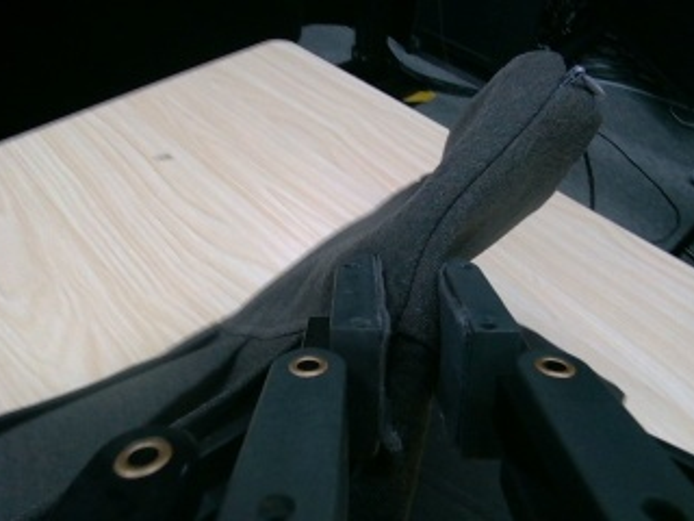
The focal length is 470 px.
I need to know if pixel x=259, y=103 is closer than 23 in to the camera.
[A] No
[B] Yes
[B]
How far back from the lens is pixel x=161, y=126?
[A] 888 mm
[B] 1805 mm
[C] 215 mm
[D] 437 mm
[D]
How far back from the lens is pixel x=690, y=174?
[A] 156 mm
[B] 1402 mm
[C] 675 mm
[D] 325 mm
[B]
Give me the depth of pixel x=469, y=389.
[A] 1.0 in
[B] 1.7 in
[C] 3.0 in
[C]
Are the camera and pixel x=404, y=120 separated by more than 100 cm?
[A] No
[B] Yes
[A]
